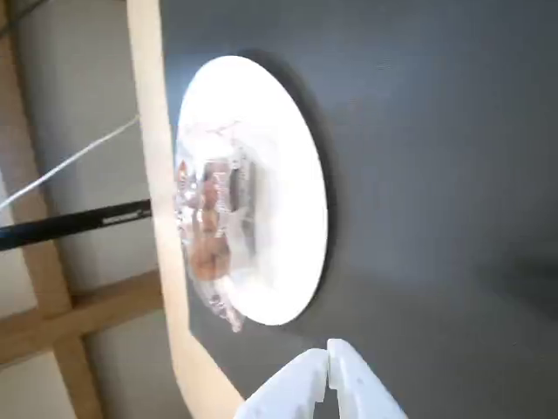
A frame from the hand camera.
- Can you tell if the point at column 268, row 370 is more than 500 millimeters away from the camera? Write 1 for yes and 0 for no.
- 0
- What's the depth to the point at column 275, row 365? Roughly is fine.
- 272 millimeters.
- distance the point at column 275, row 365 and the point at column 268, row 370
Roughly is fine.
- 16 millimeters.
